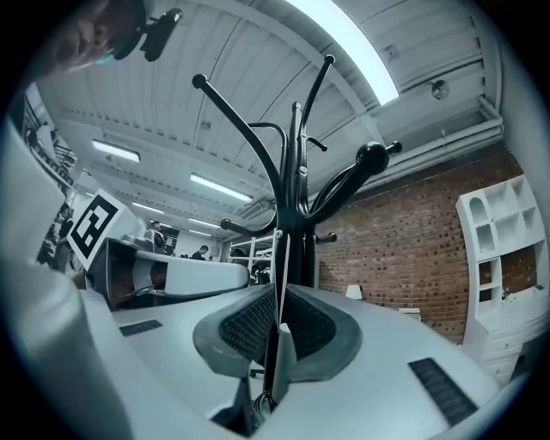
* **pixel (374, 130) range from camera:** 3.5 ft
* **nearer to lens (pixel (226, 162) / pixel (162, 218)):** Pixel (226, 162)
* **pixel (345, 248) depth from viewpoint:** 6.2 ft
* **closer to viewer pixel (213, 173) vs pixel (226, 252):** Pixel (213, 173)
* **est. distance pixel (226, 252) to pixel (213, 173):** 13.1 ft
